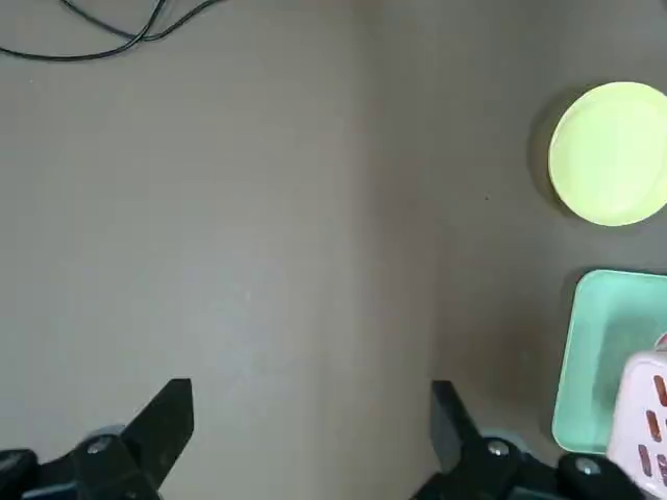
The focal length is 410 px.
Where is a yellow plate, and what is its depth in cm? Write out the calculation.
Pixel: (608, 167)
Edges: (608, 83), (608, 225)
Size in pixels = 225 - 83 = 142 px
Real size ≈ 18.4 cm
Depth = focal length · real size / size in pixels = 410 · 18.4 / 142 = 53.1 cm
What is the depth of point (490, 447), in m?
0.096
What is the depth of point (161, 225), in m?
0.543
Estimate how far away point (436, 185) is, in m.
0.544
